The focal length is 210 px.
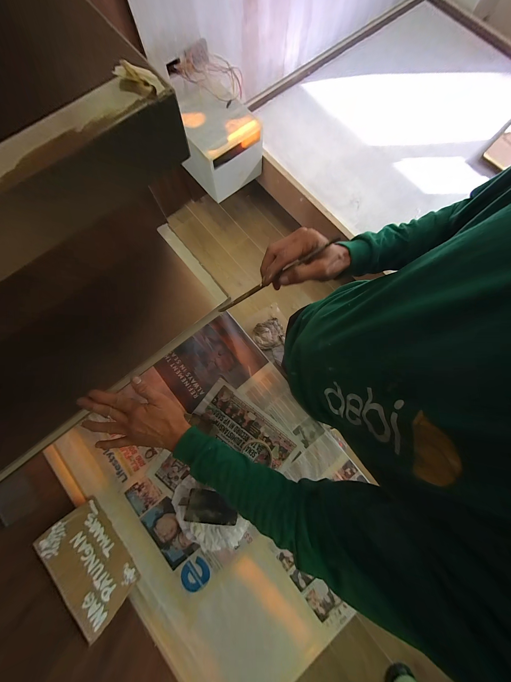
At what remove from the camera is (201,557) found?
54.1 centimetres

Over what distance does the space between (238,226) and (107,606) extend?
6.101 feet

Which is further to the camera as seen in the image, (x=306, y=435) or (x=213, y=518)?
(x=306, y=435)

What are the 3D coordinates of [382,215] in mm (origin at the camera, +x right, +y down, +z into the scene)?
(733, -725, 1242)

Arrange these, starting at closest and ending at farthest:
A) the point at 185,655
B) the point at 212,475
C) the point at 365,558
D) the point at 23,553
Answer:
the point at 365,558
the point at 212,475
the point at 23,553
the point at 185,655

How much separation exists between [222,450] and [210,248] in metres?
1.519

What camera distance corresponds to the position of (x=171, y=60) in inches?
37.99

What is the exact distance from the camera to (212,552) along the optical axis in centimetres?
53.2

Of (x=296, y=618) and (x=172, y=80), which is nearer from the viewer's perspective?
(x=296, y=618)

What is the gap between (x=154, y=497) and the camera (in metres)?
0.554

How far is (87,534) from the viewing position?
0.505 m

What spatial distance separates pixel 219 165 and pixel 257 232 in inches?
20.70

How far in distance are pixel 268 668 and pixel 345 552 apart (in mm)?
600

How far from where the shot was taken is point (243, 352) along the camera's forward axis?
62.1cm

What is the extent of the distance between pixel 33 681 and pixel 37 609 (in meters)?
0.084

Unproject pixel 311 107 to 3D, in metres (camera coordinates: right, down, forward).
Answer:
(0.391, -1.633, 1.504)

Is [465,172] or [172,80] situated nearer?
[172,80]

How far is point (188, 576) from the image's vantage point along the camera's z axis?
53.0 cm

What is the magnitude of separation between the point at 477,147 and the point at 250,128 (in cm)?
149.4

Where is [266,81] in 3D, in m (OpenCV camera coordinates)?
(0.073, -1.778, 1.475)

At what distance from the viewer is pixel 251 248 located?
157.6 centimetres

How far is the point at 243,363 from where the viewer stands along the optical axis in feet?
2.035

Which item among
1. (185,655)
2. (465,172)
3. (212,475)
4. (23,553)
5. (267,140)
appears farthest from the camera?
(465,172)
